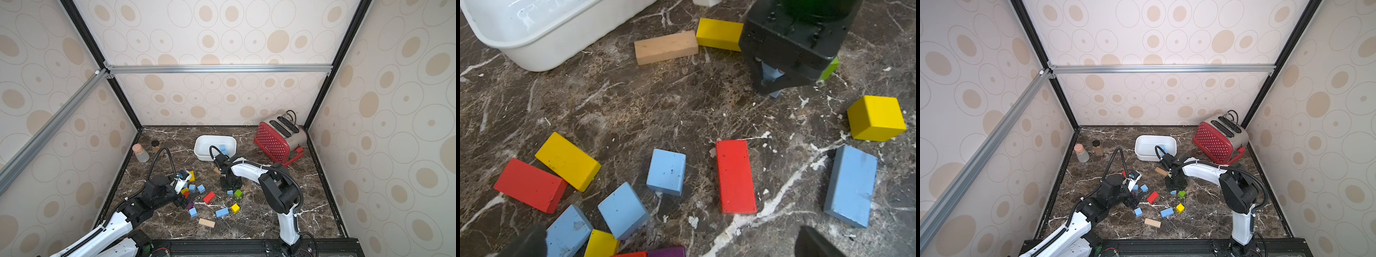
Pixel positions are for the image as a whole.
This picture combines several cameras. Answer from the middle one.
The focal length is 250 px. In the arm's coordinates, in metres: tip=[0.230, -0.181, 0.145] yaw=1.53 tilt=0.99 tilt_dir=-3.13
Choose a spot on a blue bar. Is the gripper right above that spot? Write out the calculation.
Blue bar: at (563, 237)
Going straight down, the gripper lands at: (682, 244)
Gap right in the image ≈ -0.101 m
Gap up in the image ≈ 0.005 m
Image right, in the arm's axes = (cos(yaw), sin(yaw)) = (cos(1.53), sin(1.53)) = (0.041, 0.999)
Image up, in the arm's axes = (-sin(yaw), cos(yaw)) = (-0.999, 0.041)
Move = gap right × image right + gap up × image up = -0.101 × (0.041, 0.999) + 0.005 × (-0.999, 0.041) = (-0.009, -0.101) m
New position = tip + move = (0.230, -0.181) + (-0.009, -0.101) = (0.221, -0.282) m
Distance to move = √((-0.009)² + (-0.101)²) = 0.101 m
Lined up (within 0.02 m)? 0.101 ≥ 0.02, so no
